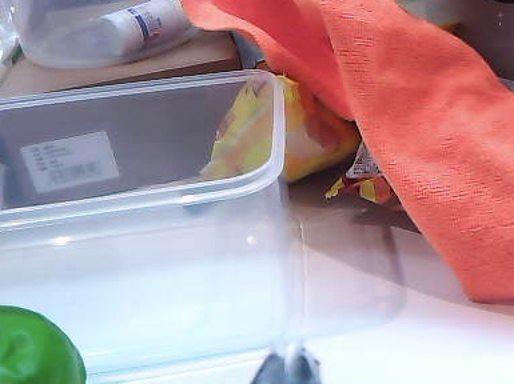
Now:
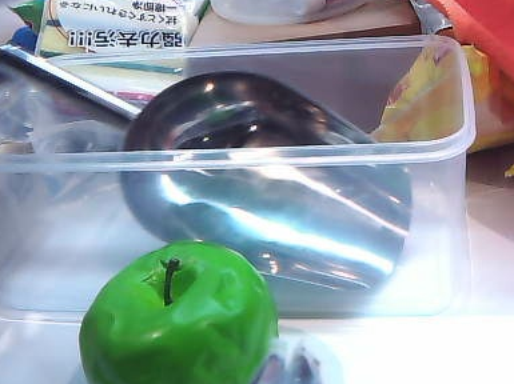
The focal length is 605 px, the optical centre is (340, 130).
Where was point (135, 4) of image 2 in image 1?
out of view
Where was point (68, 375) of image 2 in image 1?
out of view
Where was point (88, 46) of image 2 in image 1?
out of view
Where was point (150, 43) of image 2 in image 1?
out of view
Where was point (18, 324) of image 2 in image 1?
out of view
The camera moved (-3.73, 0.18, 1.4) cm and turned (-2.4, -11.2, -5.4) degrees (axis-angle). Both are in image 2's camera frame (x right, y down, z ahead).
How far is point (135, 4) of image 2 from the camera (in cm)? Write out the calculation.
Match in image 1: out of view, so can't triangulate
Depth by eye ~ 47.4 cm
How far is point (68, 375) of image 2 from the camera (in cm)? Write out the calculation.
Match in image 1: out of view, so can't triangulate
Depth by eye ~ 30.1 cm
